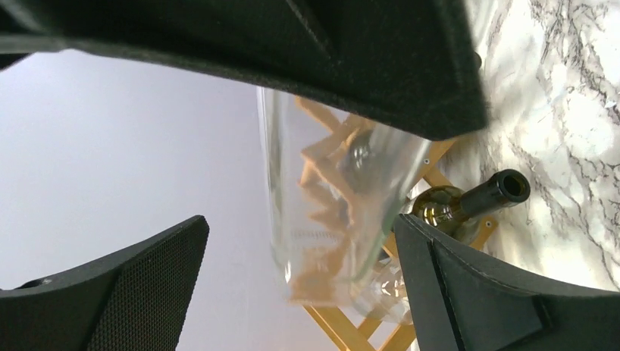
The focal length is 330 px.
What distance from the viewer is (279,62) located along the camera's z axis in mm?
63

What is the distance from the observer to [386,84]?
64 mm

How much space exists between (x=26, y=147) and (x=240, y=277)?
1.522ft

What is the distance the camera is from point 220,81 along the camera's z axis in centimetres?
70.7

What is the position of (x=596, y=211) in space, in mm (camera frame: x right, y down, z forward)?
(243, 30, 270)

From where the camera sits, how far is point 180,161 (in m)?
0.641

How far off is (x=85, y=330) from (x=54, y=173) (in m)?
0.679

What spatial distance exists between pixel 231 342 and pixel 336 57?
0.599 m

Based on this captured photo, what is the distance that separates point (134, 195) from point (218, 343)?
305mm

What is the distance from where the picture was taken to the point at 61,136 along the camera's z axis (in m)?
0.626

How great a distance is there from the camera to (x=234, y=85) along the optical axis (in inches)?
27.88

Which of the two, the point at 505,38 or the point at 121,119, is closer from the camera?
the point at 505,38

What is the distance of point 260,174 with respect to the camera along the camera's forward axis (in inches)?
25.75

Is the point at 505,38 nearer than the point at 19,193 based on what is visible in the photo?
Yes

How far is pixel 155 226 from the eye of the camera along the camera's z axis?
59.8 centimetres

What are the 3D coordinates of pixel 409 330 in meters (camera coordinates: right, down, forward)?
(0.102, 0.158, 0.328)

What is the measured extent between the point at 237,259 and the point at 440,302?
0.543 m

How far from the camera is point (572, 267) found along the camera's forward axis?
287mm

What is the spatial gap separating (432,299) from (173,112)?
0.669 metres

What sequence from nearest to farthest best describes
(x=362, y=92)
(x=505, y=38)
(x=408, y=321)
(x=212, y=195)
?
(x=362, y=92) < (x=408, y=321) < (x=505, y=38) < (x=212, y=195)

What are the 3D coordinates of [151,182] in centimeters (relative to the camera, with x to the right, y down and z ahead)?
(-29.7, 1.3, 62.2)

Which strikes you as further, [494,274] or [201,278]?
[201,278]

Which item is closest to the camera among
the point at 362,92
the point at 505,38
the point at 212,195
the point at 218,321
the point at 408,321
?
the point at 362,92
